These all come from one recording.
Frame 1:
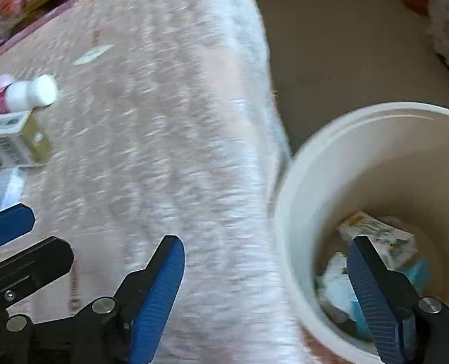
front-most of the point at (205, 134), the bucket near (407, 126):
The point at (205, 134)
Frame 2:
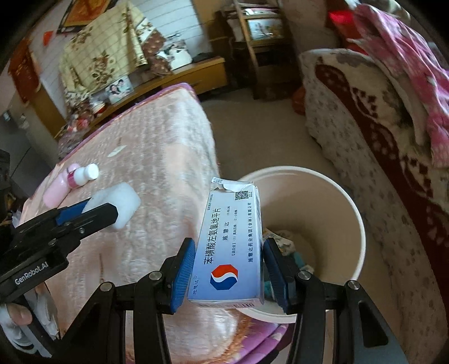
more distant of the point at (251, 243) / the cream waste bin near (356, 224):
The cream waste bin near (356, 224)
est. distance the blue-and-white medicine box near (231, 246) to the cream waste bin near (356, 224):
25 cm
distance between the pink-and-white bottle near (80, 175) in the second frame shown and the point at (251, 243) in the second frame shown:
47 cm
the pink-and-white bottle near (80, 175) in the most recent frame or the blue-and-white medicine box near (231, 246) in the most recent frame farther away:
The pink-and-white bottle
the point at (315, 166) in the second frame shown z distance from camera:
78 cm
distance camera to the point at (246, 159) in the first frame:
23 cm
